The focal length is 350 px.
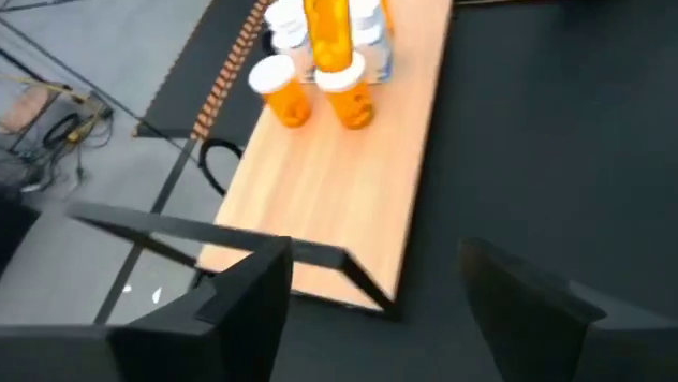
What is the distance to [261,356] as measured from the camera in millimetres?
79

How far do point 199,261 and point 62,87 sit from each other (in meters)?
2.61

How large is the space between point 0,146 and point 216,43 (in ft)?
5.41

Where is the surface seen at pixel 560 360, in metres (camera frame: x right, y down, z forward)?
(0.040, 0.031, 0.062)

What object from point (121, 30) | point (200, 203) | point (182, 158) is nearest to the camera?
point (200, 203)

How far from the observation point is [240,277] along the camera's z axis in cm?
7.5

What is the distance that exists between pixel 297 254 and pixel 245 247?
30 millimetres

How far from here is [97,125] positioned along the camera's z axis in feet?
7.18

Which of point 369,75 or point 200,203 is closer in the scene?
point 369,75

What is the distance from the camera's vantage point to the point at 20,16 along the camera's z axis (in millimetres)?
3362

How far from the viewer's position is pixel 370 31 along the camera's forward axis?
1.081 feet

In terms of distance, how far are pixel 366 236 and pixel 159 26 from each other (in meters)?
2.84

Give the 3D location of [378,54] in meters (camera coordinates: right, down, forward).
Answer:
(0.039, -0.137, 0.347)

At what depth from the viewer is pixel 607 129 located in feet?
1.07

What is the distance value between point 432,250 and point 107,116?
2486 millimetres

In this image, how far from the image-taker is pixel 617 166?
30.8 centimetres

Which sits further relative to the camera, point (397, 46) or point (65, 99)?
point (65, 99)

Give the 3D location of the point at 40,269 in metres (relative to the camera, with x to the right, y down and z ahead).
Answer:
(-1.526, 0.403, 1.765)

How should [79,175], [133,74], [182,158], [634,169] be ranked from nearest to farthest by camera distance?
[634,169] < [182,158] < [79,175] < [133,74]

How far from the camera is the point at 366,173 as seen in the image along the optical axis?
0.33 m

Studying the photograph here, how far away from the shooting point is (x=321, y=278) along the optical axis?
11.53 inches

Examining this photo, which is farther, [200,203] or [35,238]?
[35,238]

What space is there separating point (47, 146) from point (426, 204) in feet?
8.84
